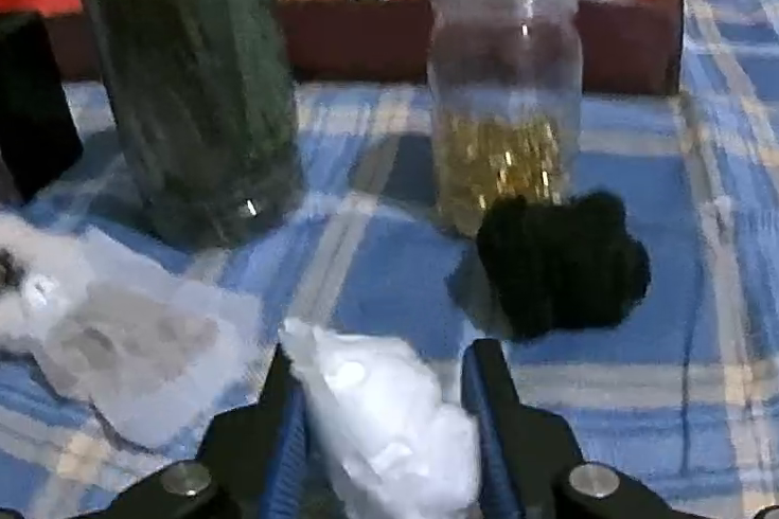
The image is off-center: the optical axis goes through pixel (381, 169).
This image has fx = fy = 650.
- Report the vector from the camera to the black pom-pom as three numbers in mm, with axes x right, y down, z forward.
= (43, 16, 147)
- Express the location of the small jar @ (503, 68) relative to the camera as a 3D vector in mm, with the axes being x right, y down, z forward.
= (31, -33, 164)
